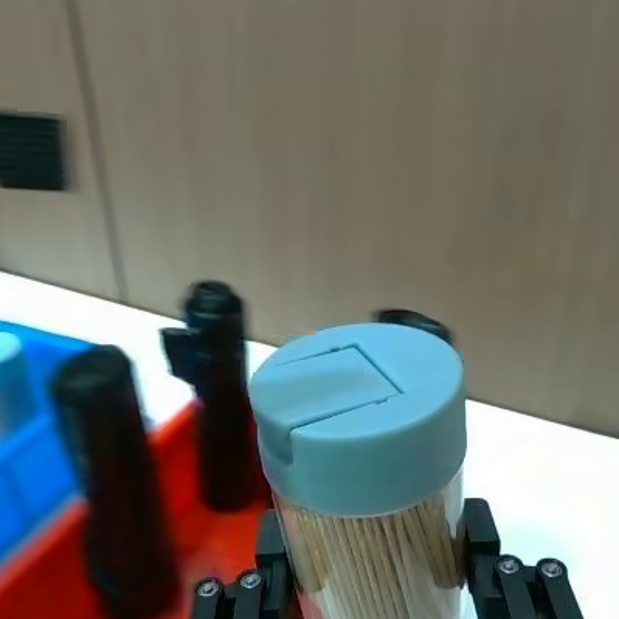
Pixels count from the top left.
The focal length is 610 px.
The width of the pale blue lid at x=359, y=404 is 4.0 centimetres.
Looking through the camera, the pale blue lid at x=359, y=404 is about 11.7 centimetres away.
